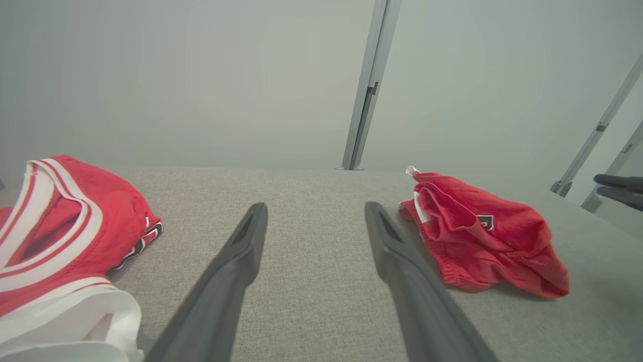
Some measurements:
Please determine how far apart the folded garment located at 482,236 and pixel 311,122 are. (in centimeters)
55.4 cm

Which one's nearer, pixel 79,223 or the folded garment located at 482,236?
Pixel 79,223

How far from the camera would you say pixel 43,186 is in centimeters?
20.8 cm

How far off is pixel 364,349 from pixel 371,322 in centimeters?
2.3 cm

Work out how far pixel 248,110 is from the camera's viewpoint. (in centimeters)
65.4 cm

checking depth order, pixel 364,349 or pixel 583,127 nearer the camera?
Pixel 364,349

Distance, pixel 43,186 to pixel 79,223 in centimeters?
5.9 cm

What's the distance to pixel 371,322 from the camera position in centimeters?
20.5 cm

